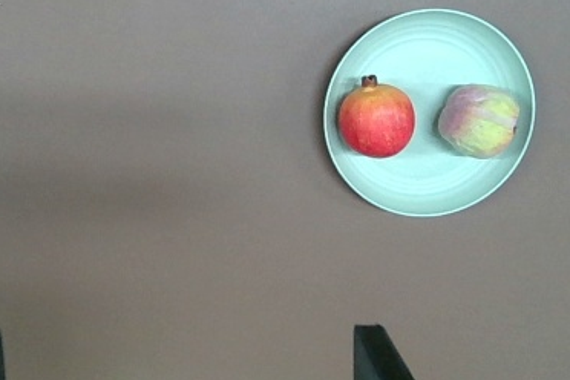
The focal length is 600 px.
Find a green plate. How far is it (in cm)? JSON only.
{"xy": [423, 51], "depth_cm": 63.6}
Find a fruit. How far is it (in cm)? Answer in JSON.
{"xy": [376, 118], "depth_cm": 58.4}
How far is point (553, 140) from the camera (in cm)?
65.1
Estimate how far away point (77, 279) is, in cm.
69.8
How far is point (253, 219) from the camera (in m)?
0.68
